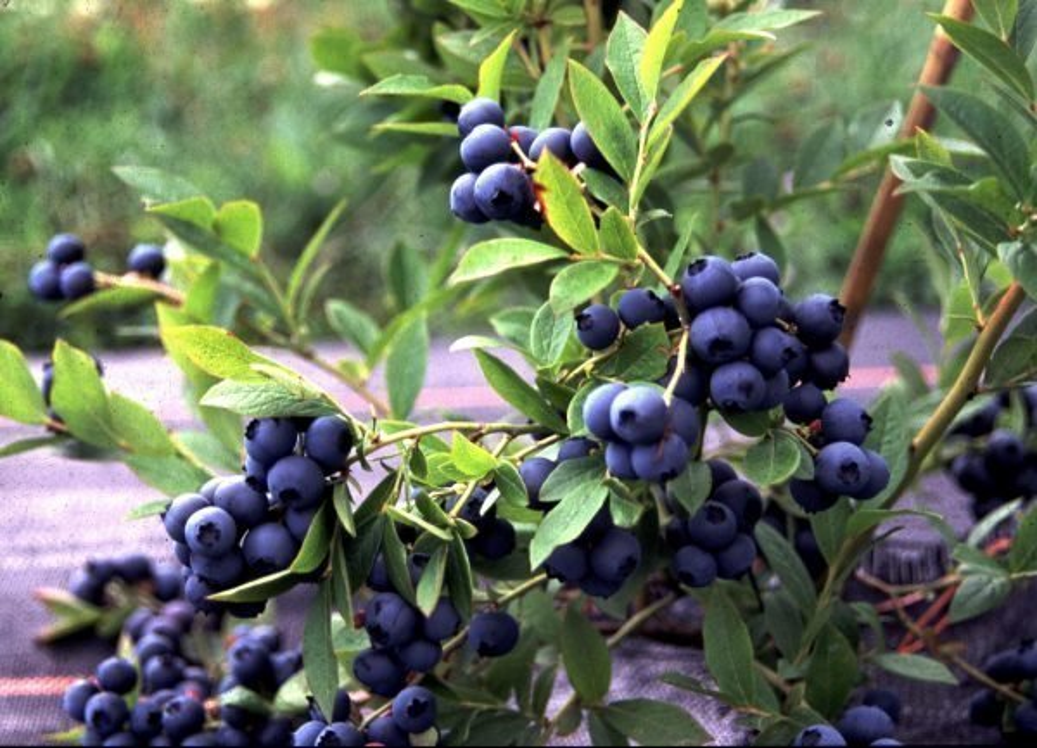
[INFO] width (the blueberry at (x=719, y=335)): 1.6 centimetres
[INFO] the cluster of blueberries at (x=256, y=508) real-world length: 6.1 centimetres
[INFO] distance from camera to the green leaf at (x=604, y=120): 58.1 centimetres
